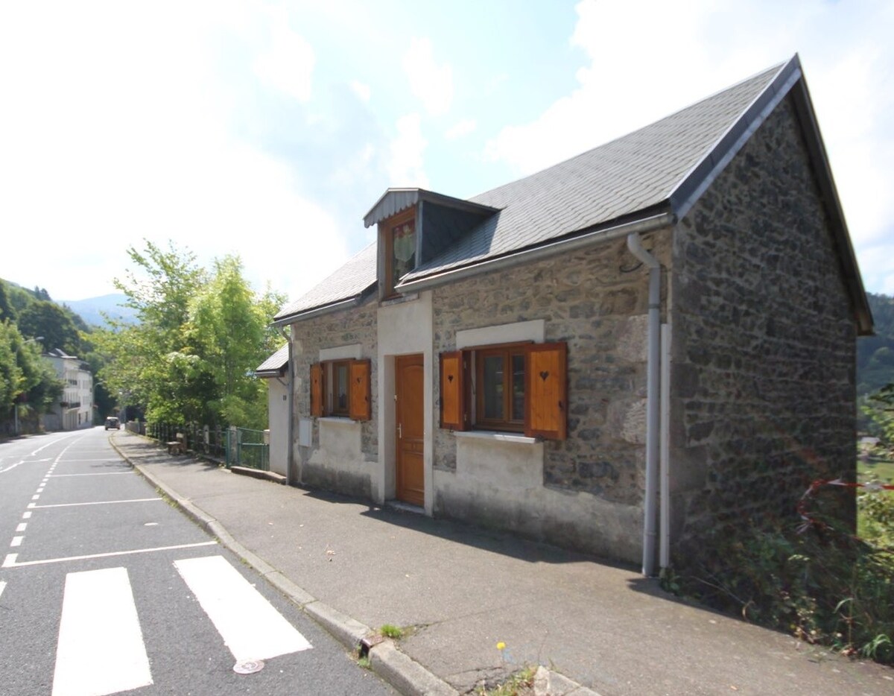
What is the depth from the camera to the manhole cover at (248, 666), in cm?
351.7
